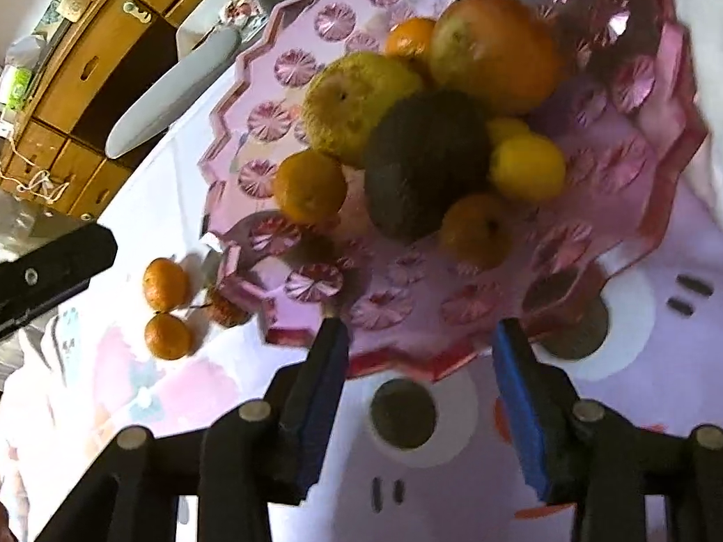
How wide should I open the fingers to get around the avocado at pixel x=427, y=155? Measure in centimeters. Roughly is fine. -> 6 cm.
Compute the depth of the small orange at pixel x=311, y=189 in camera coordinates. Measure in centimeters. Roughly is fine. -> 21 cm.
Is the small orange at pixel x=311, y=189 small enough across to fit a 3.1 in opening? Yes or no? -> Yes.
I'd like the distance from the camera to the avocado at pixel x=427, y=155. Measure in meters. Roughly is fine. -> 0.18 m.
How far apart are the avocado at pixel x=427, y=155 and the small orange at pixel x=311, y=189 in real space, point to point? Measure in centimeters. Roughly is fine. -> 7 cm.
